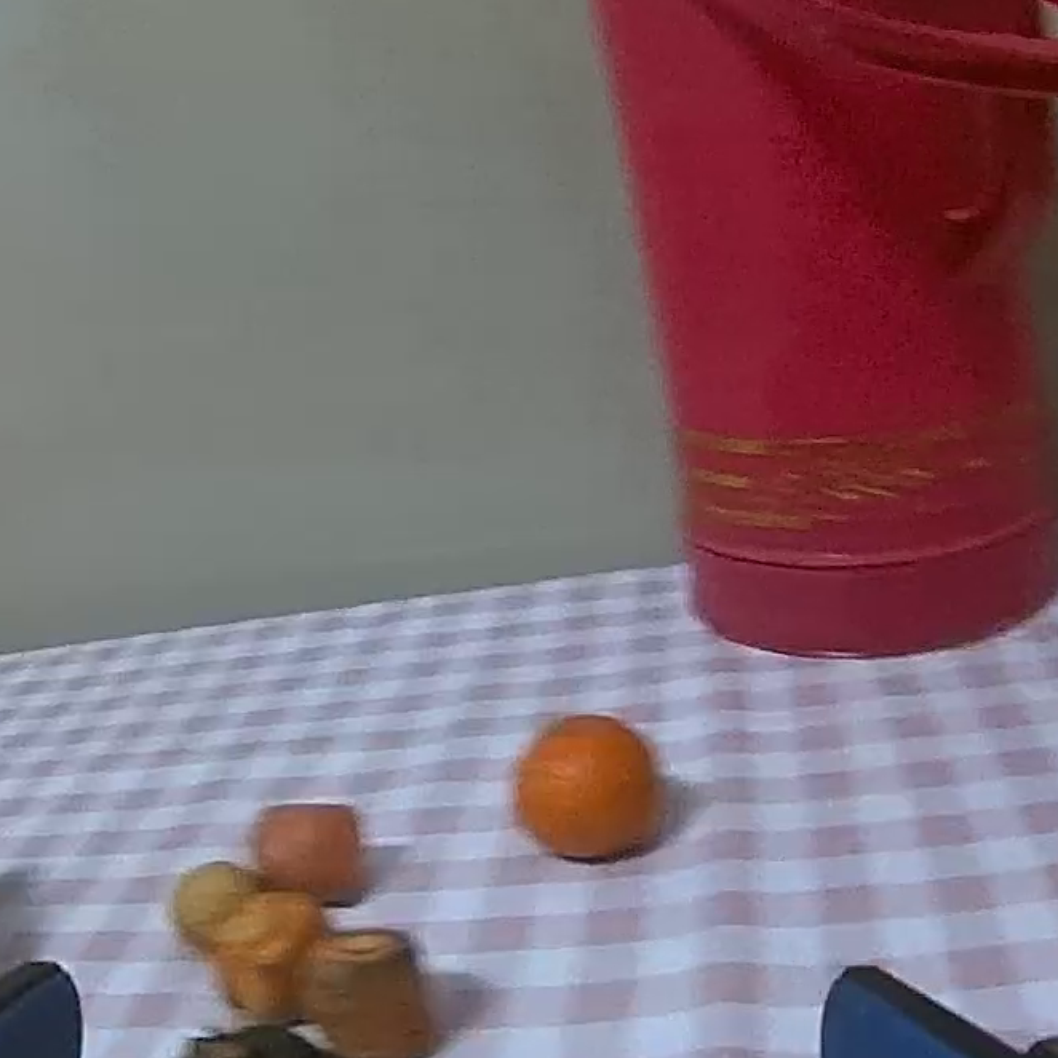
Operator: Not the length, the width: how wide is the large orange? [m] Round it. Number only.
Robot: 0.04
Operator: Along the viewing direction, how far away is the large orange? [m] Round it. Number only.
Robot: 0.31
